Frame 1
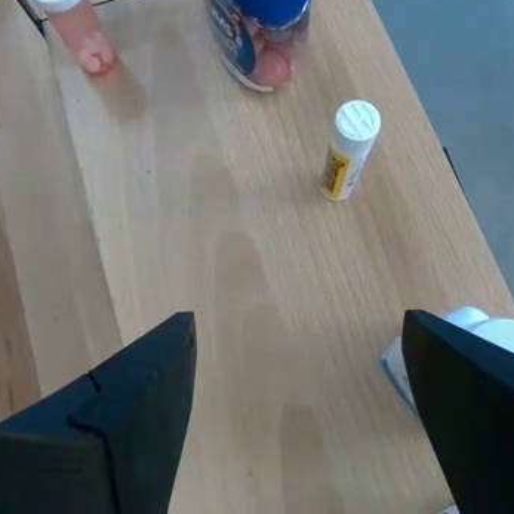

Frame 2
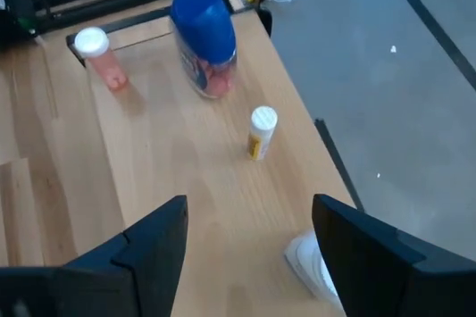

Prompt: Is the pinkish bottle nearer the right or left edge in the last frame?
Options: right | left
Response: left

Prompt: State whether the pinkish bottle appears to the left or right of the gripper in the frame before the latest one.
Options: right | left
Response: left

